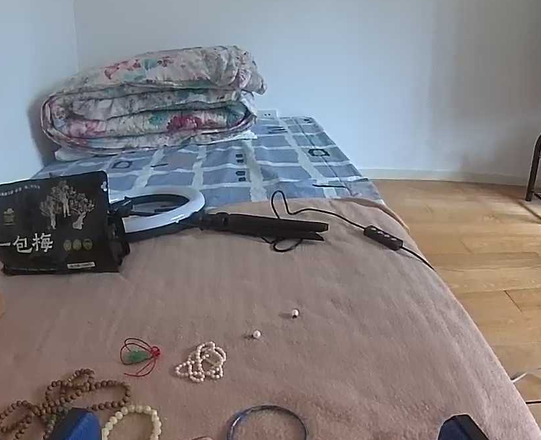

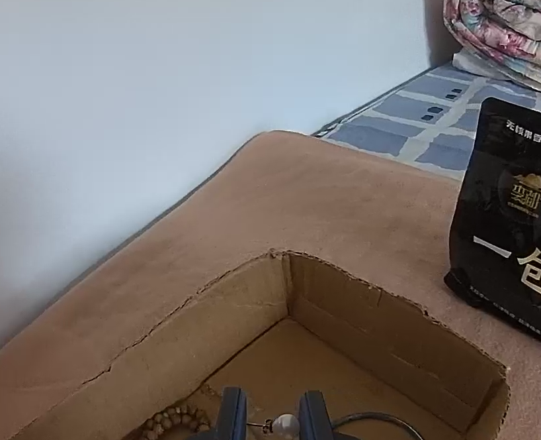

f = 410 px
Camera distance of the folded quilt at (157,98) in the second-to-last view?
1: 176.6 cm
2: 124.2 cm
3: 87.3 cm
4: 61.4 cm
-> 2
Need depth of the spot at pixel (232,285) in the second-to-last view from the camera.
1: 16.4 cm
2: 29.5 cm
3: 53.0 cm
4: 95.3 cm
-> 3
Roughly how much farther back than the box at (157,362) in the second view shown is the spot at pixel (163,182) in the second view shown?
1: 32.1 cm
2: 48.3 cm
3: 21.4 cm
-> 3
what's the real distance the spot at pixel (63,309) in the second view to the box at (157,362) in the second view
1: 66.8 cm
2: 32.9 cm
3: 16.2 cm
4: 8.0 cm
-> 3
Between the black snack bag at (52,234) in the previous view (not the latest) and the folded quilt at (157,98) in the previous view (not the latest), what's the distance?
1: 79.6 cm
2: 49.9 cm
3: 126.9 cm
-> 1
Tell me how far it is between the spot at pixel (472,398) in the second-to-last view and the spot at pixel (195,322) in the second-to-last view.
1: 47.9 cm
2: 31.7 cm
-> 2
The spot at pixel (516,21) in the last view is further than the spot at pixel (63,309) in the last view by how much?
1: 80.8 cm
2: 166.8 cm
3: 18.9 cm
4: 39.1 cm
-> 4
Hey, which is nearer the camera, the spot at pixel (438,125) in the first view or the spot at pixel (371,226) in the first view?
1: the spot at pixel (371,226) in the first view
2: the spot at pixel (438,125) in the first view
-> 1
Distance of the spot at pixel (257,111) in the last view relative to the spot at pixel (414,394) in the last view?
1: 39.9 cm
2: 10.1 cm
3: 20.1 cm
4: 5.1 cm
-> 1
